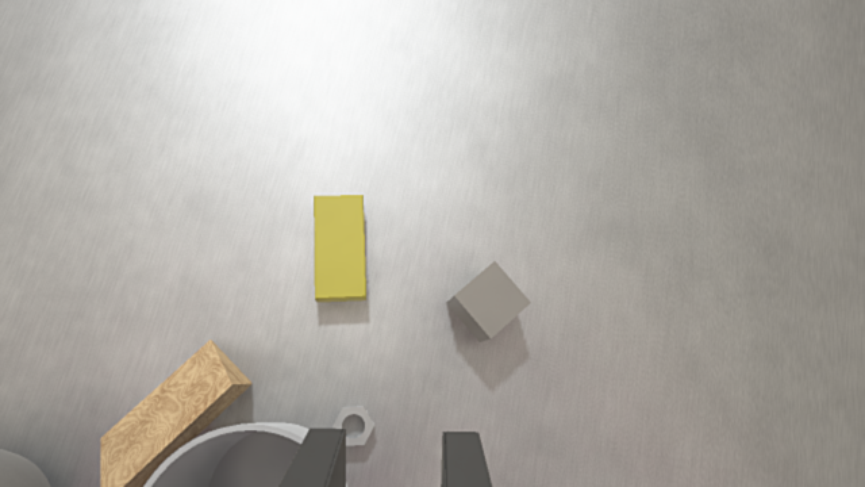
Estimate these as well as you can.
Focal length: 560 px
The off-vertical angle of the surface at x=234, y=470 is 90°.
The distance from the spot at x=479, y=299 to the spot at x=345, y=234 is 8.3 cm.
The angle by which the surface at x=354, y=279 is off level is 0°.
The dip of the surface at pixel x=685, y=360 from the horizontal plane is 0°.
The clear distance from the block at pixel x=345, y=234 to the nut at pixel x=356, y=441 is 5.8 cm.
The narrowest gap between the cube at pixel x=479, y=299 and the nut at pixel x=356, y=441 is 7.3 cm.
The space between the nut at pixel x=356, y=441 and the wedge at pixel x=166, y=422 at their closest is 4.9 cm.
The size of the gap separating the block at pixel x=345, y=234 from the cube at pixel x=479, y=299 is 4.6 cm.
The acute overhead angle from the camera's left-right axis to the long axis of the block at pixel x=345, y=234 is 87°.
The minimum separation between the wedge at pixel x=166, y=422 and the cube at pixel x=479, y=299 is 11.6 cm.
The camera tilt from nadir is 15°.
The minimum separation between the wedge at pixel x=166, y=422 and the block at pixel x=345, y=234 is 5.4 cm.
